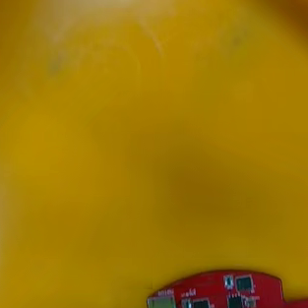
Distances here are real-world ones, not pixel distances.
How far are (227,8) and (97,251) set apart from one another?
97 millimetres

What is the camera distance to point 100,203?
0.141 meters

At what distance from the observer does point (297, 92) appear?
135mm

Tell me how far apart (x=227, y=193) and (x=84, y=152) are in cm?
5.4

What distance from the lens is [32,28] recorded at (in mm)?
127

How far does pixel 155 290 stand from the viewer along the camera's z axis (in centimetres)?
15.0

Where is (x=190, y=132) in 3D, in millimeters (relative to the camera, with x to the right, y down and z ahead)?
(13, -7, 137)

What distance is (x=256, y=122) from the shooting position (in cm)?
13.7

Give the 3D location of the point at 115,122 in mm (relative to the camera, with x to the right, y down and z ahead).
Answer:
(-13, -11, 135)

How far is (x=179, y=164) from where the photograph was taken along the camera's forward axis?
13.9cm

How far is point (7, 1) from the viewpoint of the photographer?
12.6 cm

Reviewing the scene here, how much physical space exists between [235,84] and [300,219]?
0.189ft

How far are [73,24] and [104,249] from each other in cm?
8.0

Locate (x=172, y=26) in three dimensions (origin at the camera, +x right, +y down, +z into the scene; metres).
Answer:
(0.006, -0.041, 0.129)

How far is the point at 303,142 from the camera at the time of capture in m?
0.139

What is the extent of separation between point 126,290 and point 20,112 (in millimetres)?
78

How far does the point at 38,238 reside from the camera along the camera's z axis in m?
0.143

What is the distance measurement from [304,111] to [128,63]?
63mm
